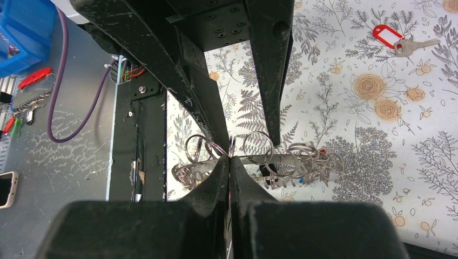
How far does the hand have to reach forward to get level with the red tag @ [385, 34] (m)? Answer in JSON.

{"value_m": 0.246}

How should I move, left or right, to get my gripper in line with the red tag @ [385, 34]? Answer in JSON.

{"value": "right"}

